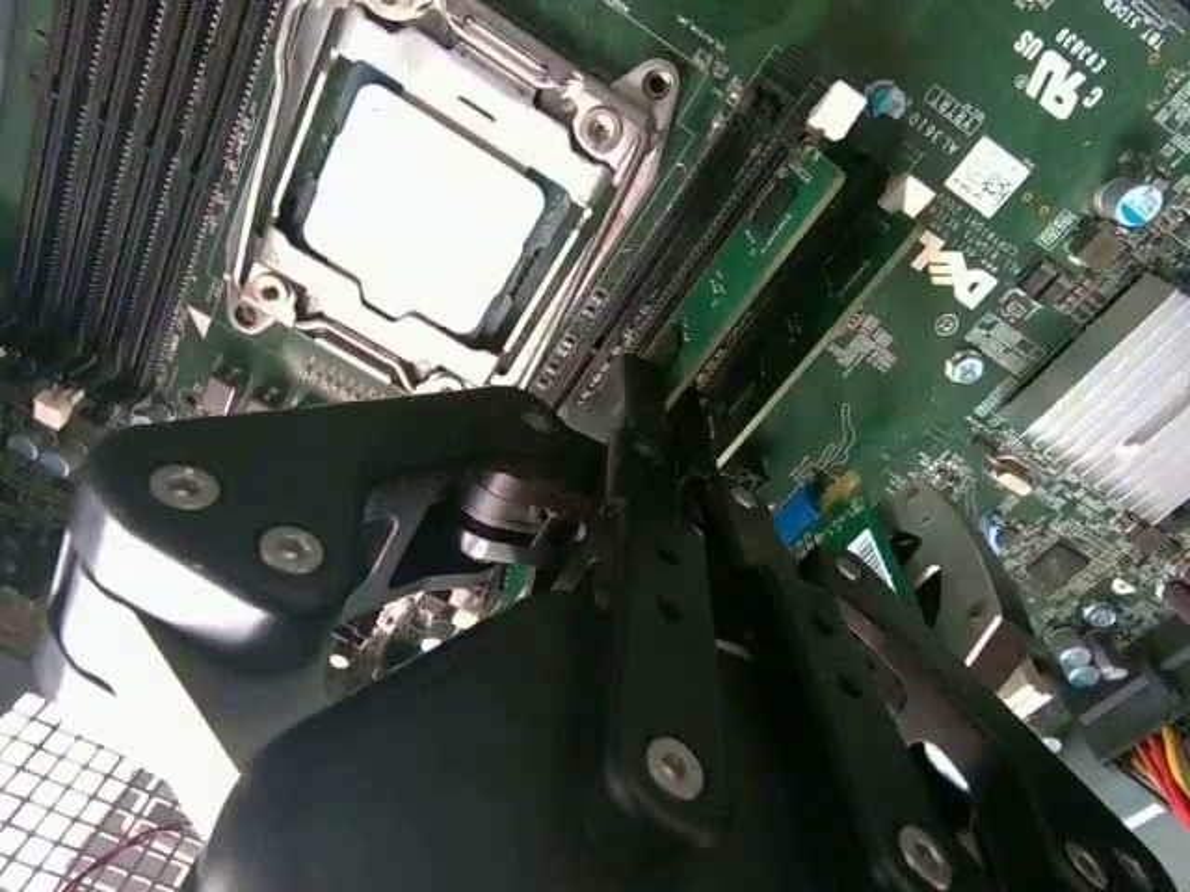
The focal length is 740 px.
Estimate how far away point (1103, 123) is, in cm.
14.2
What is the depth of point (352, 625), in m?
0.223
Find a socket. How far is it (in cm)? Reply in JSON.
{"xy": [430, 207], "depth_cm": 15.5}
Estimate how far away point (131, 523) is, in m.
0.068
